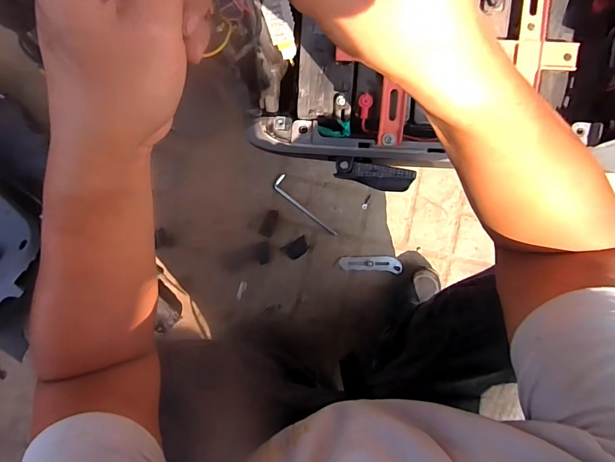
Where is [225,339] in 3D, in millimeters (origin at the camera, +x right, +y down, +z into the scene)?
(-176, 230, 740)

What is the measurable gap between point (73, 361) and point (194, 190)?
1.720 feet

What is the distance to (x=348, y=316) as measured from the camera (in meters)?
0.746

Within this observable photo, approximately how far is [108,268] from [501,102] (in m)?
0.248

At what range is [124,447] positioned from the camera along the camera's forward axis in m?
0.225

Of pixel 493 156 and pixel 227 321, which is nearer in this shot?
pixel 493 156

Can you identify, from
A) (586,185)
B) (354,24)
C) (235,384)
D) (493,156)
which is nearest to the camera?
(354,24)

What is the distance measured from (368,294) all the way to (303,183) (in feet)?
0.906

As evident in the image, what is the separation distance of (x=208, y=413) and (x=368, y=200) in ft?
1.804

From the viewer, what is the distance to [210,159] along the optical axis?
0.726 metres

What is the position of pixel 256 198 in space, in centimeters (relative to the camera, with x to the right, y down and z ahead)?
(-11.0, -6.9, 74.2)

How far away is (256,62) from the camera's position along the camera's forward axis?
16.57 inches

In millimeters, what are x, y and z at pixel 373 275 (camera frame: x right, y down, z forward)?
(141, 97, 752)

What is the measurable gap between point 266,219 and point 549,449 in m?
0.606

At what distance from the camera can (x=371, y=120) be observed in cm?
45.5

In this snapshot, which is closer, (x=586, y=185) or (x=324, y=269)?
(x=586, y=185)

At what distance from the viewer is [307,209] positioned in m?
0.756

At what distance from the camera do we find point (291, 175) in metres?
0.750

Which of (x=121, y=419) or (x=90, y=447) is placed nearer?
(x=90, y=447)

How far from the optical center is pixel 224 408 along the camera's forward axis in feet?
2.320

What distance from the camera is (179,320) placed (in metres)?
0.743

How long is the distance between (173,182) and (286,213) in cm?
24.9

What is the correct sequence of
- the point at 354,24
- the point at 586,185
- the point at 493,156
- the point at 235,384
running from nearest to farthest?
the point at 354,24
the point at 493,156
the point at 586,185
the point at 235,384
